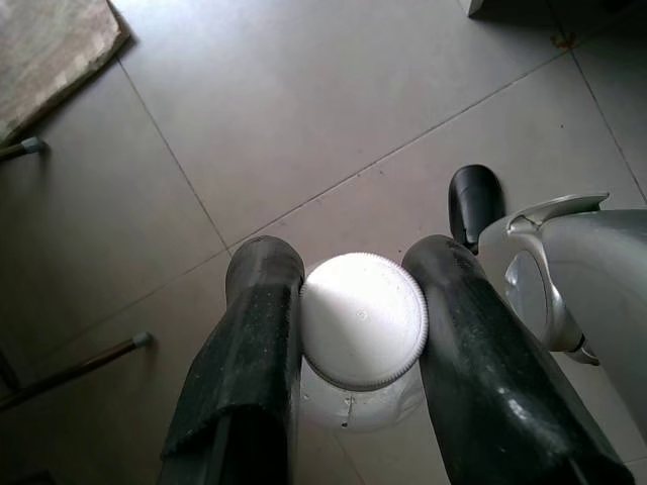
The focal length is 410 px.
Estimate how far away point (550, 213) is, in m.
0.281
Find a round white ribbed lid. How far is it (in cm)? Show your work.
Position in the image: (362, 303)
Endpoints: (364, 254), (364, 389)
Apparent size = 389 − 254 = 135 px
Actual size ≈ 2.7 cm
Distance from the camera = focal length × actual size ÷ apparent size = 410 × 2.7 ÷ 135 = 8.2 cm
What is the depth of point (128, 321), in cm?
82.5
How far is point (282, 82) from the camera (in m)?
0.635
